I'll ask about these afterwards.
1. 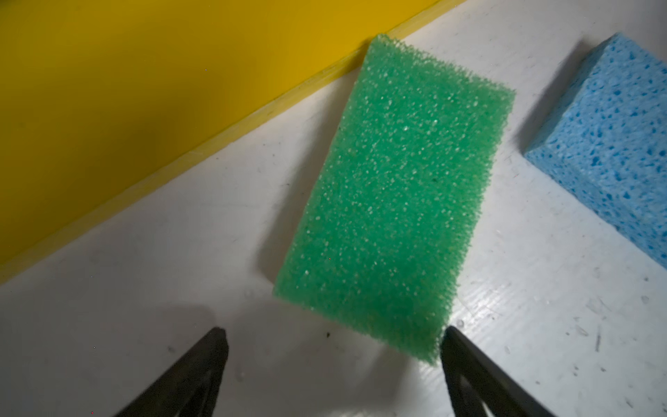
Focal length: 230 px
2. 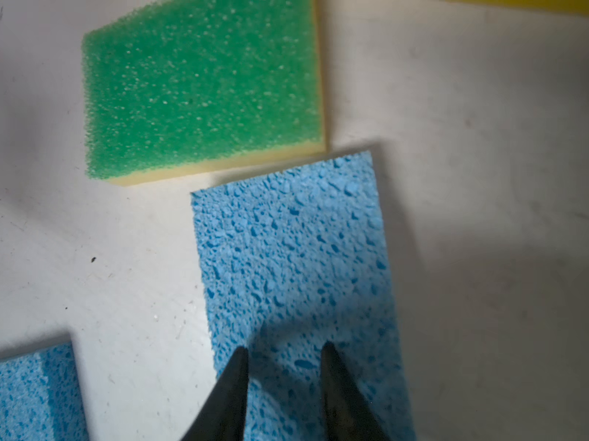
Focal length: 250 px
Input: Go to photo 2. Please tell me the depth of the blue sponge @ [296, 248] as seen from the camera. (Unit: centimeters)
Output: 9.3
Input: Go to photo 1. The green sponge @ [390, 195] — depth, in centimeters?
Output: 9.6
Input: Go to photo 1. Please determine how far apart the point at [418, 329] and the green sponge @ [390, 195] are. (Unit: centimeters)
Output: 5.1
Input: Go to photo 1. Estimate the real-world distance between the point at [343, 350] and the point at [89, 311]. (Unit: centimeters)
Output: 11.2
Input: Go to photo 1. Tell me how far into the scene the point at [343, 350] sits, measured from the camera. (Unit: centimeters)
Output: 10.5
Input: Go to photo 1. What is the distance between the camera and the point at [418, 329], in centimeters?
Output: 9.3
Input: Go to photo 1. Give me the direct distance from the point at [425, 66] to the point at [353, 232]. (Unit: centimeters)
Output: 7.7
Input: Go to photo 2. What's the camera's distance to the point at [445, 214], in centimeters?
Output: 9.2
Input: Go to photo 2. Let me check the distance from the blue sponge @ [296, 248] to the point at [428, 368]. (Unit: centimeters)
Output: 6.4
